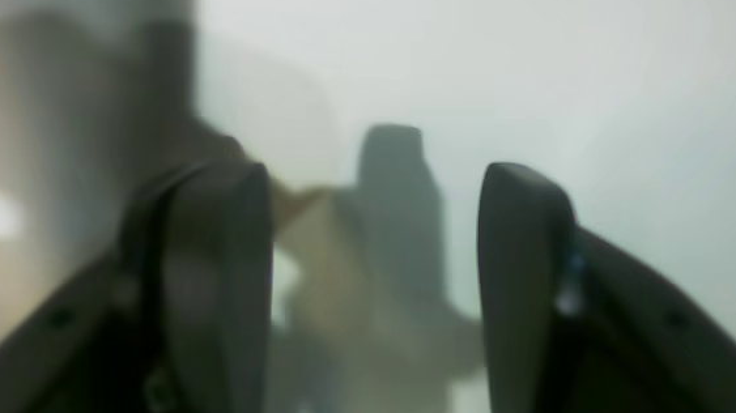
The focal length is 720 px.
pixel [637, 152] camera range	6.3 inches.
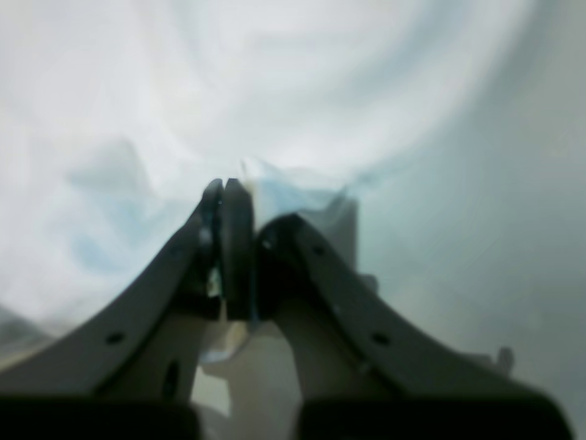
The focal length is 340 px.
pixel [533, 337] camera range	5.7 inches.
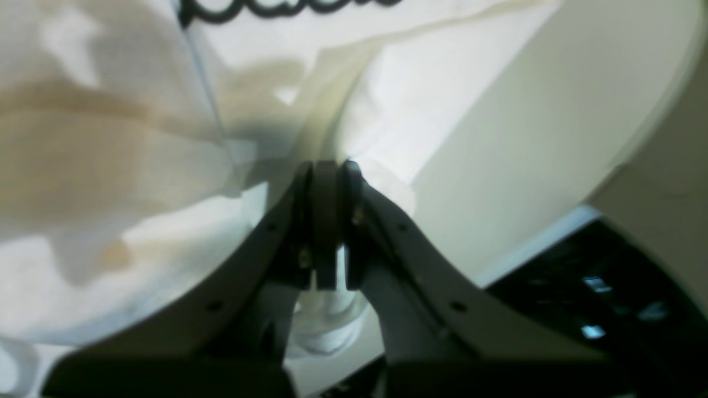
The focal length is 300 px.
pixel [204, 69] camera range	3.4 inches.
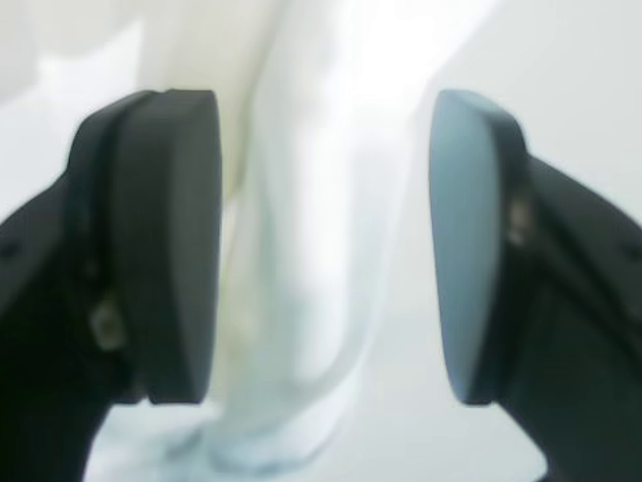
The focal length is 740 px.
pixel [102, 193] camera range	3.4 inches.
